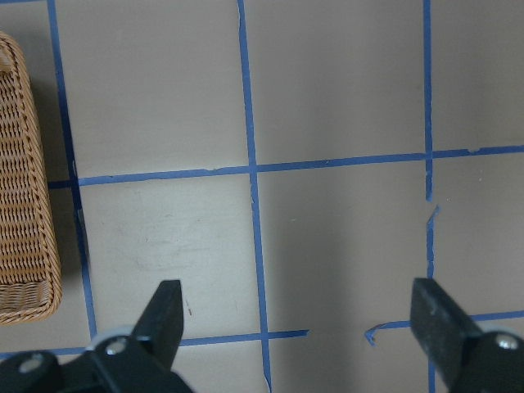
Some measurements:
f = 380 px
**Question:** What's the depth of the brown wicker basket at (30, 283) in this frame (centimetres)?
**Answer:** 51.6

